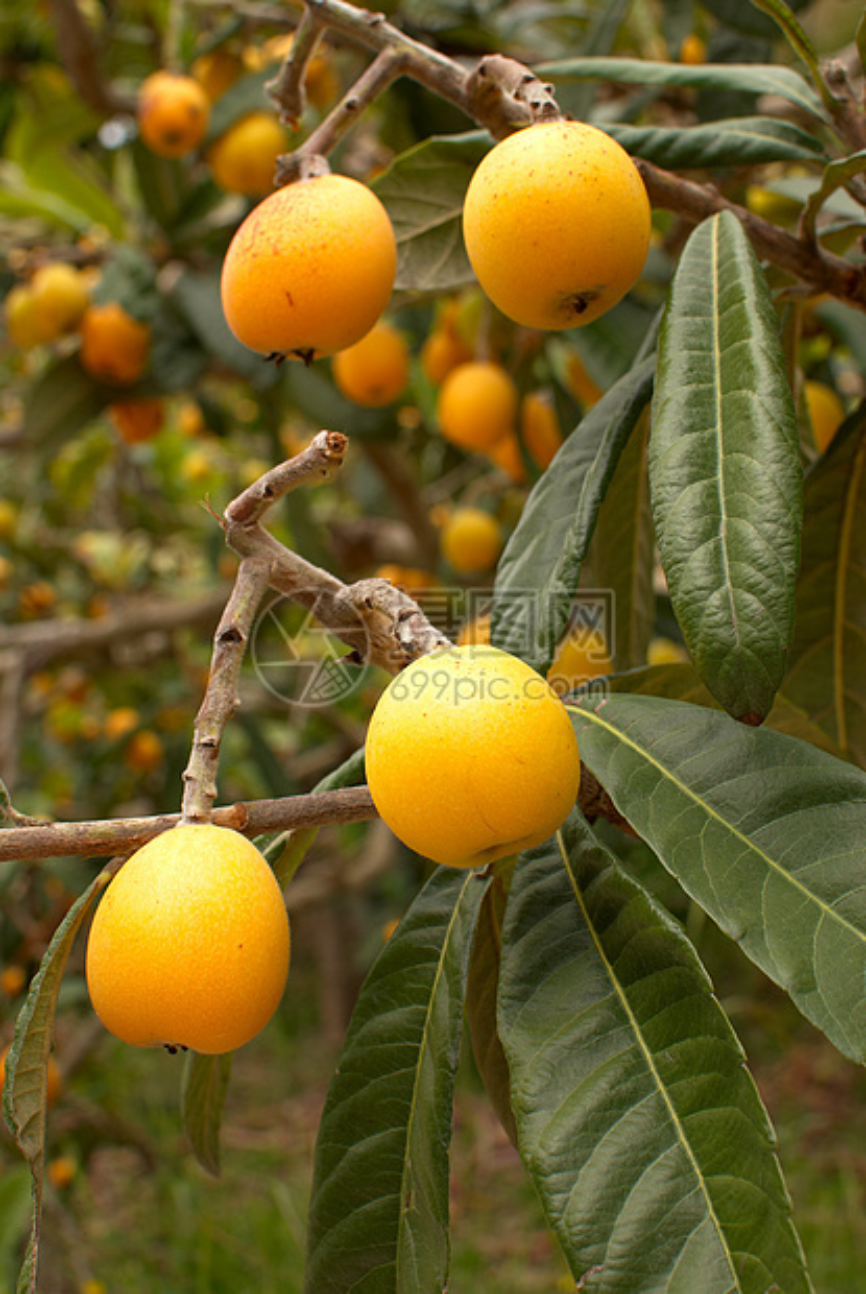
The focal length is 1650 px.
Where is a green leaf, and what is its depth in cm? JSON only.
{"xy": [725, 470], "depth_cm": 32.1}
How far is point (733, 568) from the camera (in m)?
0.31
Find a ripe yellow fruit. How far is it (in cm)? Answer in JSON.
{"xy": [190, 944], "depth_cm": 30.0}
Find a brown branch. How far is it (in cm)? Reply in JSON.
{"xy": [222, 689], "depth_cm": 32.0}
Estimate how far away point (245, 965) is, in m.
0.30
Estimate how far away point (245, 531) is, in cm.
33.1
